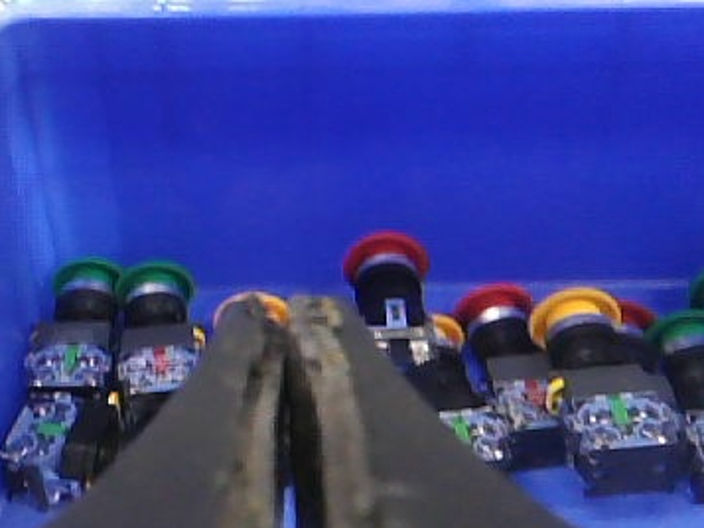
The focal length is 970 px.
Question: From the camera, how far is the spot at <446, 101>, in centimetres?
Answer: 43.3 cm

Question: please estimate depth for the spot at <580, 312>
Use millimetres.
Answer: 417 mm

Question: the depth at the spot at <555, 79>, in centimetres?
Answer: 43.1 cm

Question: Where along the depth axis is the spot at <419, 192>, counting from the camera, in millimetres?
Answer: 462 mm

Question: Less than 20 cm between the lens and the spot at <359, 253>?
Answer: no

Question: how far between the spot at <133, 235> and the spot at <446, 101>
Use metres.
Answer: 0.162 m

